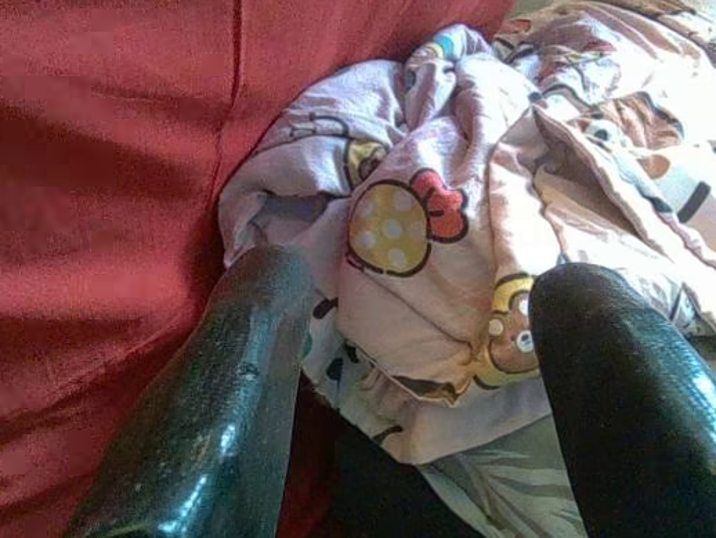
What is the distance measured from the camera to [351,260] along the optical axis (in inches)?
15.32

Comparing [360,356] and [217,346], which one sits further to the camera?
[360,356]

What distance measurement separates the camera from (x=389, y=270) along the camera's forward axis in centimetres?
38.1

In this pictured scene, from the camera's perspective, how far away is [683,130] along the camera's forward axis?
0.566m

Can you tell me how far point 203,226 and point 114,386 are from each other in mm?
123

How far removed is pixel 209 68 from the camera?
11.44 inches

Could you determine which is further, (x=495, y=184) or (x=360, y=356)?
(x=360, y=356)

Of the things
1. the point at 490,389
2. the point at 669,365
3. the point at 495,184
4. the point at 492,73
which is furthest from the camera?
the point at 492,73

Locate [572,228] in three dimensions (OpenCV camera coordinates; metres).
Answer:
(0.148, -0.028, 0.379)

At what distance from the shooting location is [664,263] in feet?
1.228

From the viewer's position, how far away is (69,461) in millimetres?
377

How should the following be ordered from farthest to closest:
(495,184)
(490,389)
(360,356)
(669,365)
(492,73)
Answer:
(492,73) → (360,356) → (495,184) → (490,389) → (669,365)

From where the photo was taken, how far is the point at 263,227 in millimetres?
430

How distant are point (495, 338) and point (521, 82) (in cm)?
36.5

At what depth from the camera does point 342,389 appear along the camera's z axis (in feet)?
1.513

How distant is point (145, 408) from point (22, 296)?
0.798 ft

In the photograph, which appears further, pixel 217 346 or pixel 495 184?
pixel 495 184

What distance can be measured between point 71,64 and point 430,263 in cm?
23.7

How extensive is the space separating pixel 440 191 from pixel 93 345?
23.5 cm

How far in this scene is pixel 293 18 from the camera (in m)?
0.338

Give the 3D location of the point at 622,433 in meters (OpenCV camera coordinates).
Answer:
(0.033, 0.021, 0.069)

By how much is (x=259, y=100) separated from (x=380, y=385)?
0.216m

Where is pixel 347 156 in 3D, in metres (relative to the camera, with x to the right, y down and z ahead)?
(-0.008, -0.086, 0.427)
